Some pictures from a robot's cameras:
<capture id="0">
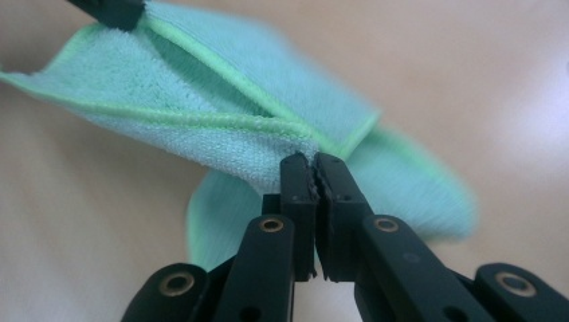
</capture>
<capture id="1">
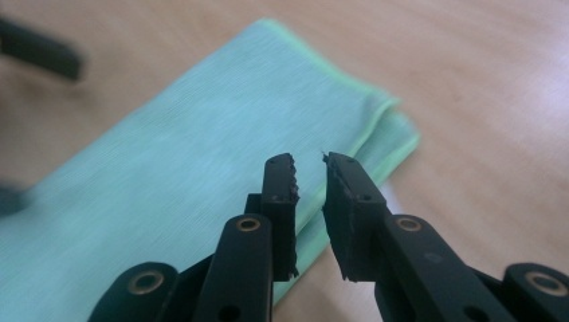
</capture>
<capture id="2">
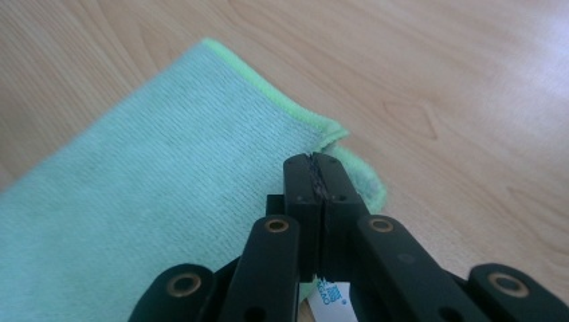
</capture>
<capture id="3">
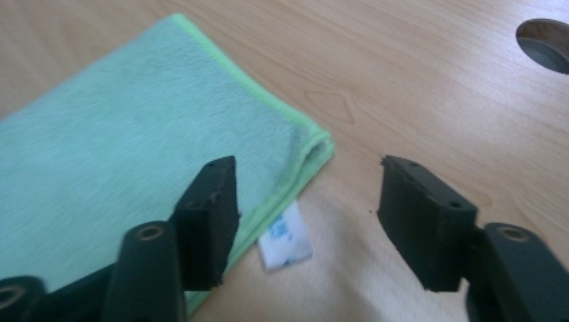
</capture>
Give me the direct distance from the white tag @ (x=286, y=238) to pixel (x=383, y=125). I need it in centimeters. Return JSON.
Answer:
{"result_cm": 7.8}
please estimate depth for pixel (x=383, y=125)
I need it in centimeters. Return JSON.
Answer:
{"result_cm": 15.2}
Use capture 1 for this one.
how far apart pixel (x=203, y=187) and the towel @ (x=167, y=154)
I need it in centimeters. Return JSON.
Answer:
{"result_cm": 3.1}
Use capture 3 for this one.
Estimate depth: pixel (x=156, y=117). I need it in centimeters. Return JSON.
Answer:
{"result_cm": 15.1}
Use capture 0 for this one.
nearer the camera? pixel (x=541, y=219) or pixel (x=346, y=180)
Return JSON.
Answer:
{"result": "pixel (x=346, y=180)"}
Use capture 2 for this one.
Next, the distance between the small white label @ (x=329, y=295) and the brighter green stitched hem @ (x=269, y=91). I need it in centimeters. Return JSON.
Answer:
{"result_cm": 10.6}
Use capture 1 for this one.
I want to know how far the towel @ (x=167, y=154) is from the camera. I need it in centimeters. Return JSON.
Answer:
{"result_cm": 16.1}
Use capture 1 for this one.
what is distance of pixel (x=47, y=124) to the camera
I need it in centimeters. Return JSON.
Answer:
{"result_cm": 17.8}
